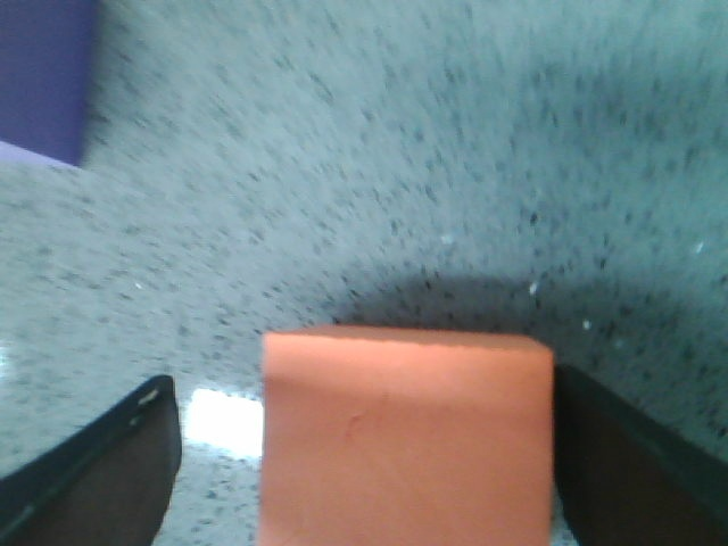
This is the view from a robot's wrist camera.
Q: What's the camera depth reading for the purple cube? Round it.
A: about 7 in
Q: Taking depth into account, what's the distance between the orange cube @ (x=406, y=438) and the surface at (x=590, y=69)? Round it.
A: about 5 in
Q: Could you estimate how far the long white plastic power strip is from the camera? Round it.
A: not visible
Q: From the camera, how far is the surface at (x=677, y=257)? Round it.
A: about 6 in
